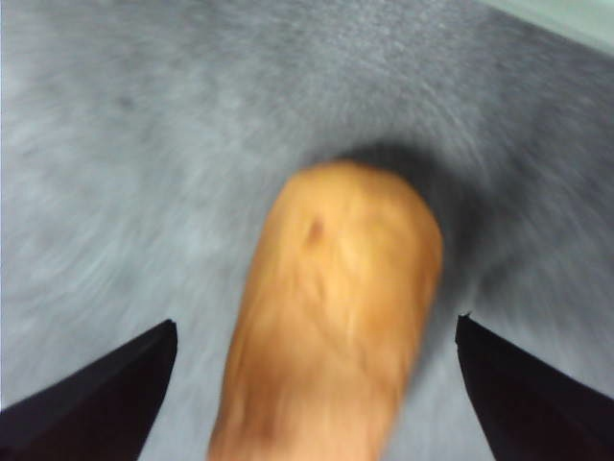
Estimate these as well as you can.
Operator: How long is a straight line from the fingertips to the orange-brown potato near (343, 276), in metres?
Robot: Roughly 0.035 m.
